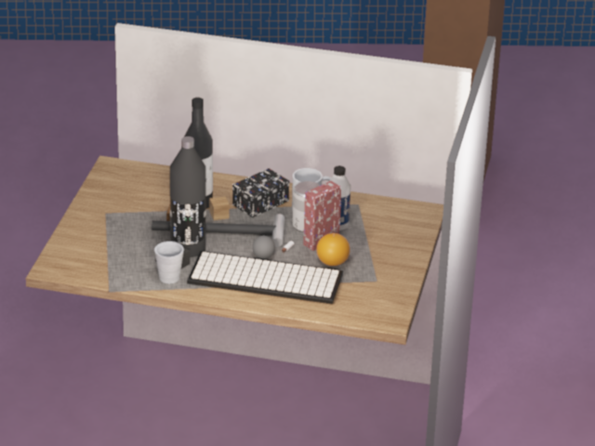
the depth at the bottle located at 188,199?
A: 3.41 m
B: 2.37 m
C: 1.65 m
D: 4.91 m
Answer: D
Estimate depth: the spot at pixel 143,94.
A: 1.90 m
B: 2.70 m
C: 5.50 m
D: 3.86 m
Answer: C
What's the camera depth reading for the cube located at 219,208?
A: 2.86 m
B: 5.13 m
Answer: B
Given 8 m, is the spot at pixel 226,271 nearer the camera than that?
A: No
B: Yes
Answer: B
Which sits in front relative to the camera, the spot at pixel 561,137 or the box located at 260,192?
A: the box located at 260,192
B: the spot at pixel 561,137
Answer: A
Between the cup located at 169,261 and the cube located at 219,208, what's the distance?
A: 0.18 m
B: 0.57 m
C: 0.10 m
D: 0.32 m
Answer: D
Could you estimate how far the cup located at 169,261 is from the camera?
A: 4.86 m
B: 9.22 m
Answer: A
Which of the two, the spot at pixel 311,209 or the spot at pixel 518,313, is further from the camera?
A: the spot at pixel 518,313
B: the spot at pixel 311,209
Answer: A
